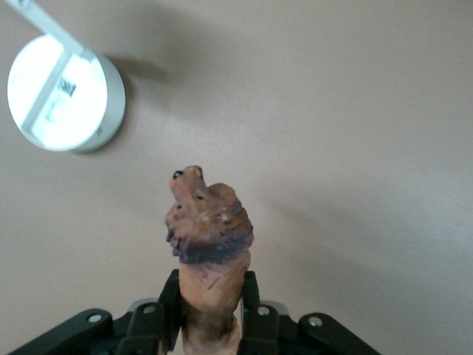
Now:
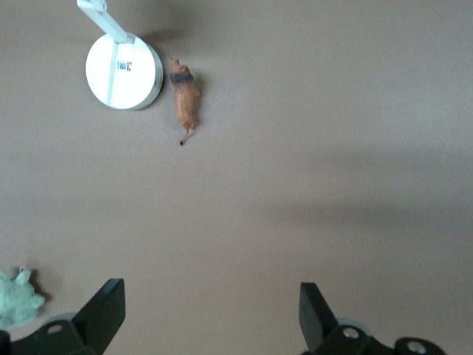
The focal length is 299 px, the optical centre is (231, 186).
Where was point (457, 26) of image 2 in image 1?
out of view
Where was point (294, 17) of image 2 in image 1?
[330, 124]
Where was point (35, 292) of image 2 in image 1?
out of view
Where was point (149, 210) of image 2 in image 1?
[34, 284]
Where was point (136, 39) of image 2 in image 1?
[94, 58]
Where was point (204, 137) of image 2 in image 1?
[143, 227]
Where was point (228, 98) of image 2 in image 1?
hidden
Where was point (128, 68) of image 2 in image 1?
[71, 93]
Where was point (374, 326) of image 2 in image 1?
out of view
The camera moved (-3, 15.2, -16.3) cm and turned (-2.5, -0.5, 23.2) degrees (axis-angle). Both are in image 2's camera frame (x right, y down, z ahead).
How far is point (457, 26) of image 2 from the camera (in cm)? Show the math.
Same point in image 1: out of view, so can't triangulate
Estimated depth ≈ 43.8 cm
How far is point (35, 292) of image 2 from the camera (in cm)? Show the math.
Same point in image 1: out of view, so can't triangulate
Estimated depth ≈ 60.6 cm
